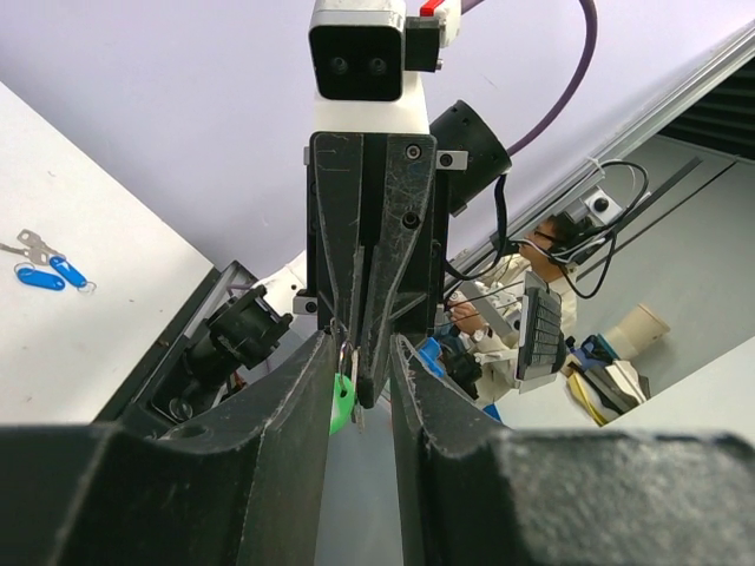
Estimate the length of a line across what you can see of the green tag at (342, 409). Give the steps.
Real size: about 1.7 cm
Edges: (340, 428), (346, 378)
Size in the image = sqrt((346 - 340)^2 + (428 - 378)^2) = 50 px
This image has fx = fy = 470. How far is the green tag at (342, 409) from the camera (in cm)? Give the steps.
Distance from the camera = focal length * real size / size in the image = 470 * 1.7 / 50 = 16.0 cm
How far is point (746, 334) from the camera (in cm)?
246.2
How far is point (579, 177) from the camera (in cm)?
76.9
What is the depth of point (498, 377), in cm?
161.3
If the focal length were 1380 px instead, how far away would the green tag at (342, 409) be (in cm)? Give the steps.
Distance from the camera = focal length * real size / size in the image = 1380 * 1.7 / 50 = 46.9 cm
